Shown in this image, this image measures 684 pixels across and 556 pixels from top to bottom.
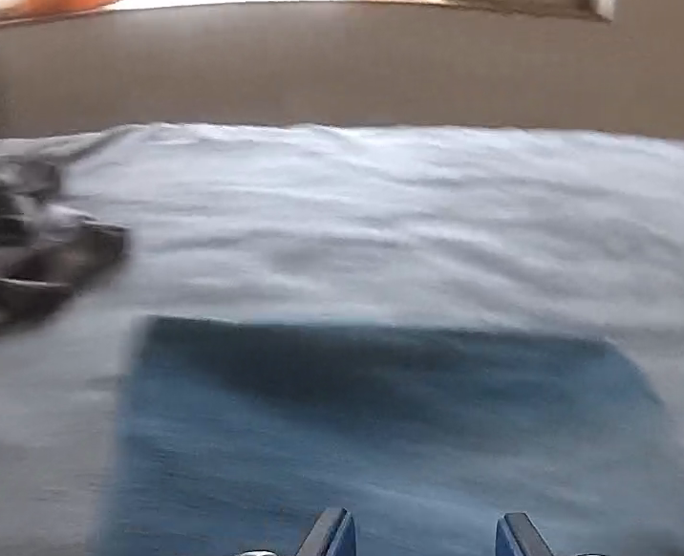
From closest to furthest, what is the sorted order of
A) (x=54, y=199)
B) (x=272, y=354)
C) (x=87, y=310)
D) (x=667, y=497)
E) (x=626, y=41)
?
(x=667, y=497) < (x=272, y=354) < (x=87, y=310) < (x=54, y=199) < (x=626, y=41)

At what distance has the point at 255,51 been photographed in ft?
5.02

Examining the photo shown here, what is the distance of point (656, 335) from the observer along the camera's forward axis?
0.42 meters

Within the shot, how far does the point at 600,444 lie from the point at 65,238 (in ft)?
1.35

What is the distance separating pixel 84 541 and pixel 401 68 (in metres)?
1.42

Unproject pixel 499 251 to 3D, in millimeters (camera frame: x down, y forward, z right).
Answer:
(-21, 535, 119)

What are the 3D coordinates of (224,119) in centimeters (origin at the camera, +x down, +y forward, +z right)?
(-35.8, 157.6, -26.9)

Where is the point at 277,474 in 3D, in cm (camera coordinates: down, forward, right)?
(6.5, 23.2, -2.2)

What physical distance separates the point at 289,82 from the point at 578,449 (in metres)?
1.40

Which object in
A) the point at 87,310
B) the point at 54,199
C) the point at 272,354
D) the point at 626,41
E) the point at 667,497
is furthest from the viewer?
the point at 626,41

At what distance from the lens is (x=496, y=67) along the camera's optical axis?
60.10 inches

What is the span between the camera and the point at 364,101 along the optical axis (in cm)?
156.4

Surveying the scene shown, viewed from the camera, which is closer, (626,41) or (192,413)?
(192,413)

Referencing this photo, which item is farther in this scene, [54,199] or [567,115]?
[567,115]

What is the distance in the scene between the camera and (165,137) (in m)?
0.87

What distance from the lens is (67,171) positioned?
752 millimetres

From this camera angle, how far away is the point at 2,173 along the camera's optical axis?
0.59m

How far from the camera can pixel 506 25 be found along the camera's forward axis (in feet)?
4.90

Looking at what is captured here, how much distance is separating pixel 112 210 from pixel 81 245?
4.56 inches

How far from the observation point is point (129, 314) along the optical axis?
443mm

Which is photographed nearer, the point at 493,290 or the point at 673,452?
the point at 673,452

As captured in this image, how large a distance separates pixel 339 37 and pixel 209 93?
1.020 feet

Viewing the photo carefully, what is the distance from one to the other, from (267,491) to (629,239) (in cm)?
44.4
